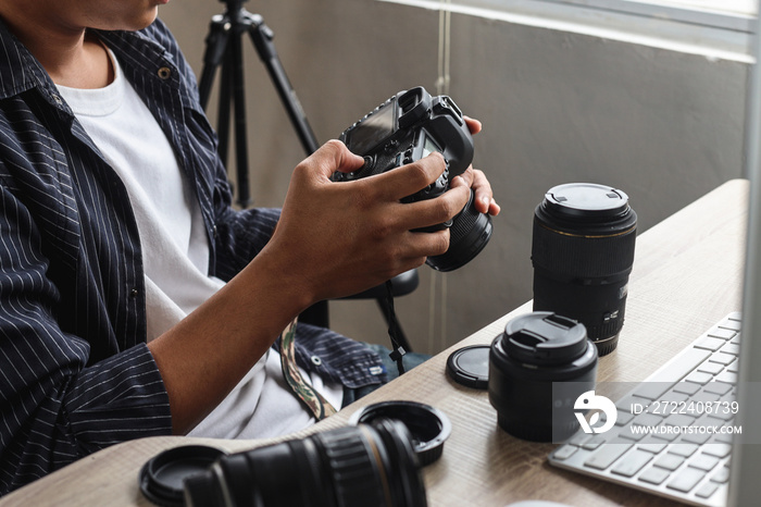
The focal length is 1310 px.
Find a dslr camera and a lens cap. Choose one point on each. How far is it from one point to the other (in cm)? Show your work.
Dslr camera: at (411, 144), depth ≈ 107.5 cm
Lens cap: at (415, 422), depth ≈ 97.9 cm
Gap across the image ≈ 21.7 cm
Depth gap = 107.5 - 97.9 = 9.6 cm
Straight-line distance = √(gap across the image² + depth gap²) = √(21.7² + 9.6²) = 23.7 cm
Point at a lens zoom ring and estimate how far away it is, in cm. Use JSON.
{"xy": [582, 252], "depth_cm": 102.2}
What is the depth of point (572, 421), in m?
0.957
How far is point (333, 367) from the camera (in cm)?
134.0
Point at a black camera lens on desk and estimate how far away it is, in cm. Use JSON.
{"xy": [584, 257], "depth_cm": 102.2}
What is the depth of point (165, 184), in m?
1.292
